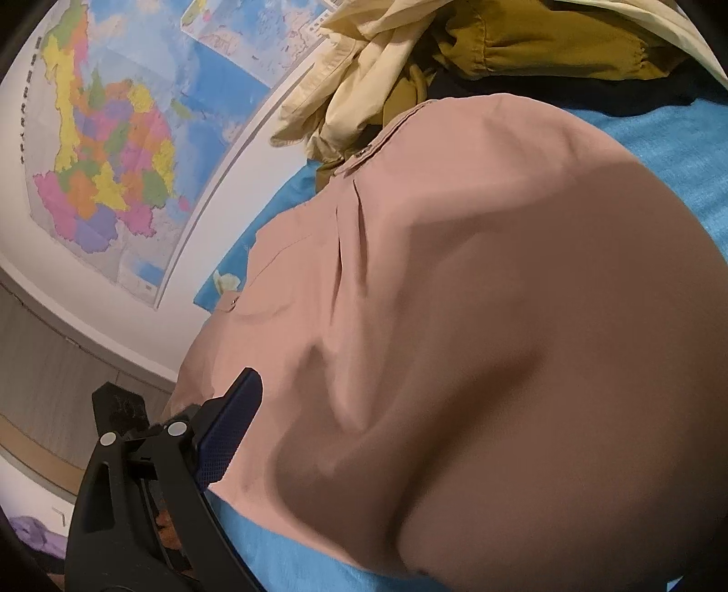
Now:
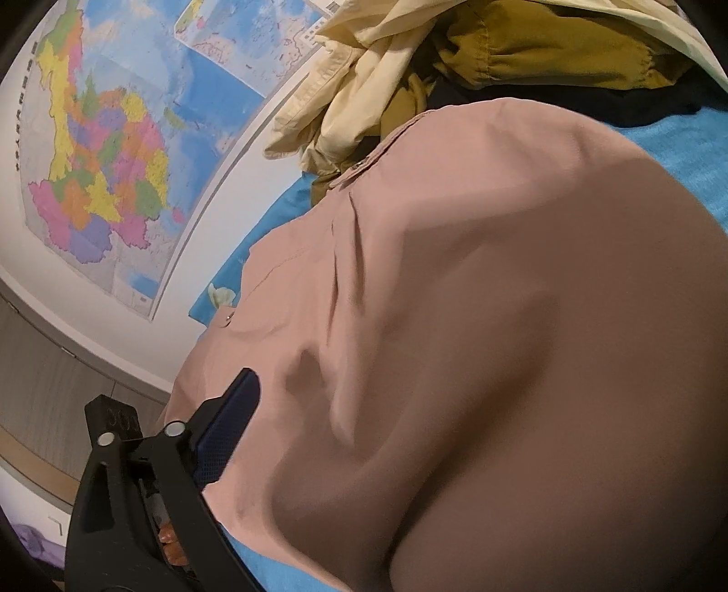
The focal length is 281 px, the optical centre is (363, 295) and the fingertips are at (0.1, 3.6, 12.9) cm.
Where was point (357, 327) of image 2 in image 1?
[358, 303]
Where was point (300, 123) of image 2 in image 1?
[305, 112]
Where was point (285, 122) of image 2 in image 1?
[291, 110]
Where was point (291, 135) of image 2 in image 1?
[297, 124]
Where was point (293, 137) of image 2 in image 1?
[299, 125]
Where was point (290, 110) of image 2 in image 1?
[296, 99]
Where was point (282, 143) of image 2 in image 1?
[287, 131]
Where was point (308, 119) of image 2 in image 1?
[313, 107]
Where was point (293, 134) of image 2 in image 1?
[298, 122]
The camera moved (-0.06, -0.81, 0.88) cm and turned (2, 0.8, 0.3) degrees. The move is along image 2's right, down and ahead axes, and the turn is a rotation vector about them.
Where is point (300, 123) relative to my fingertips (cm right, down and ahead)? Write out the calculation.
In image 1: (305, 112)
Lens distortion: too large to triangulate
Depth ≈ 23.6 cm
Right of the camera ≈ -6.3 cm
Down from the camera ≈ -17.0 cm
From the fingertips = (right, down, depth) − fingertips = (-6.3, -17.0, 23.6) − (0.1, 3.6, 12.9) = (-6.4, -20.6, 10.7) cm
If I closed now, would that point be between the fingertips? no
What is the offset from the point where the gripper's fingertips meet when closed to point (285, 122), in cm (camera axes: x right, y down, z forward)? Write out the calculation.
In image 1: (291, 110)
Lens distortion: too large to triangulate
Depth ≈ 23.5 cm
Right of the camera ≈ -7.7 cm
Down from the camera ≈ -17.3 cm
From the fingertips = (right, down, depth) − fingertips = (-7.7, -17.3, 23.5) − (0.1, 3.6, 12.9) = (-7.8, -20.9, 10.6) cm
If I closed now, would that point be between the fingertips? no
